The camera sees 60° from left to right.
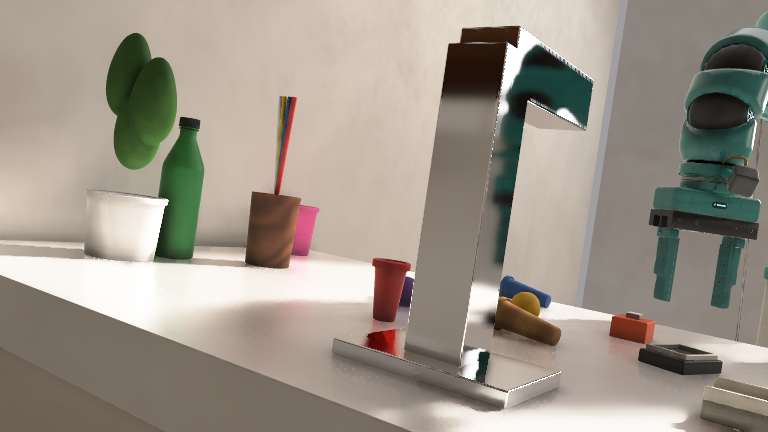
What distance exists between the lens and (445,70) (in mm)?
605

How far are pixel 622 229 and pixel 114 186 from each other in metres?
4.491

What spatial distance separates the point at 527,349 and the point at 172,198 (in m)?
0.642

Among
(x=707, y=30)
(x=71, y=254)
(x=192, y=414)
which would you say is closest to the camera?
(x=192, y=414)

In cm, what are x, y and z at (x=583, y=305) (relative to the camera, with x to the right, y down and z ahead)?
(156.0, 70.0, 518.7)

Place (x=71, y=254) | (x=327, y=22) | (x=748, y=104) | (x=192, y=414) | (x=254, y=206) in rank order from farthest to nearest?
(x=327, y=22) → (x=254, y=206) → (x=71, y=254) → (x=748, y=104) → (x=192, y=414)

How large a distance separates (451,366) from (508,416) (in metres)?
0.082

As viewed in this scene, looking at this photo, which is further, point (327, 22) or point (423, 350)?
point (327, 22)

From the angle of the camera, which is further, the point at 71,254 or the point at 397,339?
the point at 71,254

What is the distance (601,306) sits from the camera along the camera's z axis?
16.757 feet

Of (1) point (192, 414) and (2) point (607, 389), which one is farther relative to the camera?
(2) point (607, 389)

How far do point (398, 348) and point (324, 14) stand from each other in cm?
115.9

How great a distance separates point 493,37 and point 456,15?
5.095ft

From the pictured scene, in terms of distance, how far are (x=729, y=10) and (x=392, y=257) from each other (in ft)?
13.145

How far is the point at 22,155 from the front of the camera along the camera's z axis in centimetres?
106.3

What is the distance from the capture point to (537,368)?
615mm

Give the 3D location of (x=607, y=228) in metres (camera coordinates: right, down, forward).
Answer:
(1.725, 0.096, 5.118)

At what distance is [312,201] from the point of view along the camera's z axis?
164.3 cm

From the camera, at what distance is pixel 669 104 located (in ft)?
16.124

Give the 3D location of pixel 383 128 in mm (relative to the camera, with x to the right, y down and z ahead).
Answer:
(-1, -243, 1843)

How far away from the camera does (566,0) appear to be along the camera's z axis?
9.081ft

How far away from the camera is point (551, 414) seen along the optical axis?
20.70 inches

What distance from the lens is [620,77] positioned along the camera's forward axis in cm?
513.3
